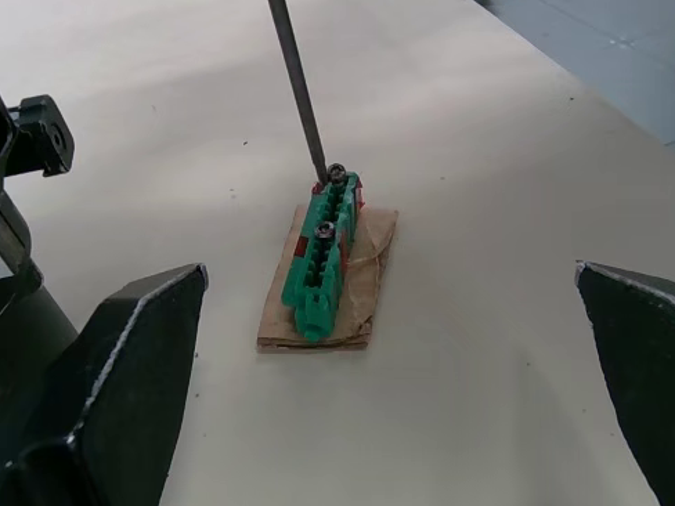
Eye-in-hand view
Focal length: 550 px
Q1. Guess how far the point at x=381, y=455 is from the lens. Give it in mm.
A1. Close to 111 mm.

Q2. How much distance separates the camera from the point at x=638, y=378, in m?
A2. The depth is 0.081 m.

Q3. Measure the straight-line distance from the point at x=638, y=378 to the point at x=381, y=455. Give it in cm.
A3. Roughly 5.3 cm in a straight line.

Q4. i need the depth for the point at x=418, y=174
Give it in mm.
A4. The point at x=418, y=174 sits about 174 mm away.

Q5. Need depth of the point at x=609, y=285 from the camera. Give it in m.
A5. Around 0.090 m.

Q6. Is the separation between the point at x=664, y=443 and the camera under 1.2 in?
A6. Nope.

